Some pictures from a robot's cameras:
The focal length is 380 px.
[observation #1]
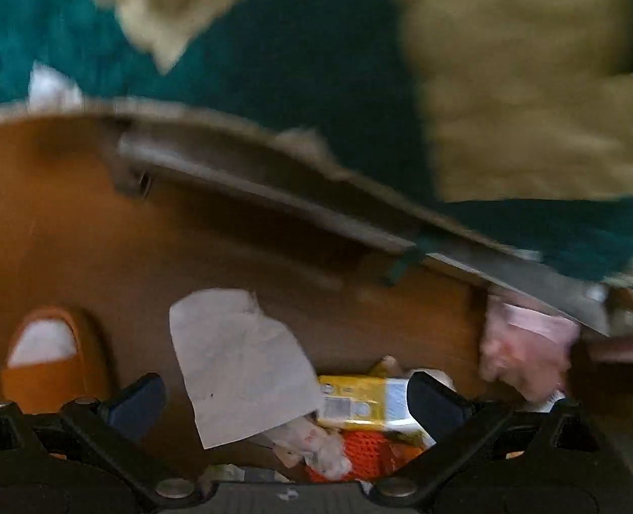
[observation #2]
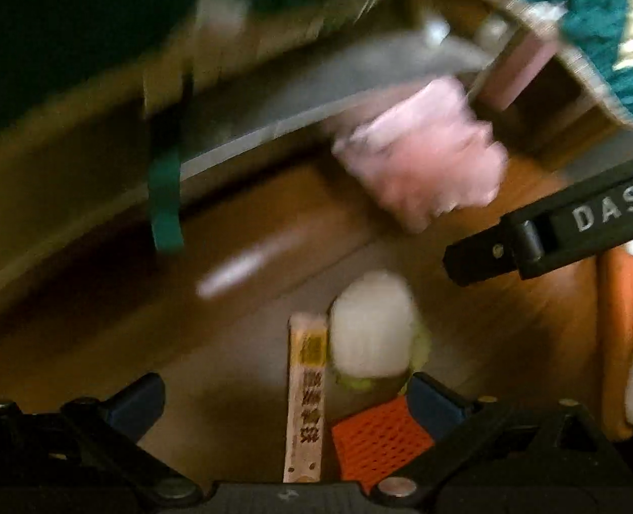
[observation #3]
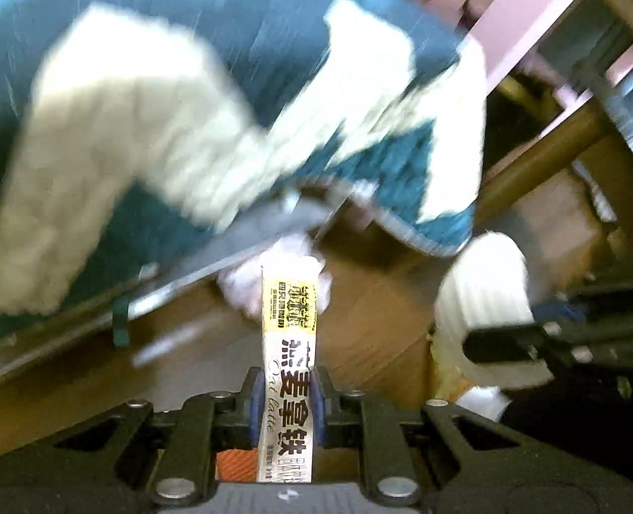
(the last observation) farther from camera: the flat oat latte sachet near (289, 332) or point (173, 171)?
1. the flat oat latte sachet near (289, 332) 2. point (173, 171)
2. point (173, 171)
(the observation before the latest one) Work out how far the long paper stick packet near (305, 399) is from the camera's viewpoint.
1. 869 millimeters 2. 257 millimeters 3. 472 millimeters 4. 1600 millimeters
2. 257 millimeters
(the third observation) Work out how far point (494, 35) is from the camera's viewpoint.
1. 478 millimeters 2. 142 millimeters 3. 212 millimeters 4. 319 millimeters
4. 319 millimeters
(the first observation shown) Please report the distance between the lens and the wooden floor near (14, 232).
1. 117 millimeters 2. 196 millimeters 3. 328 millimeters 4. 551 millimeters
3. 328 millimeters
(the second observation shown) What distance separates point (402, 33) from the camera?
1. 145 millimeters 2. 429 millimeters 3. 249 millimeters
3. 249 millimeters
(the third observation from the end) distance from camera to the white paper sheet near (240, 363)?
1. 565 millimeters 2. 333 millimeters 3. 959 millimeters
2. 333 millimeters
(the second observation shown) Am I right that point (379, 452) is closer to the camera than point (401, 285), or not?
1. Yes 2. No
1. Yes
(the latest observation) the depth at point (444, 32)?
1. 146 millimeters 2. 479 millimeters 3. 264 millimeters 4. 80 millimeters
3. 264 millimeters
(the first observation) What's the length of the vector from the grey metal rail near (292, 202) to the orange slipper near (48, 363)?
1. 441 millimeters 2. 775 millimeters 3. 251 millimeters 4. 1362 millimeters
3. 251 millimeters
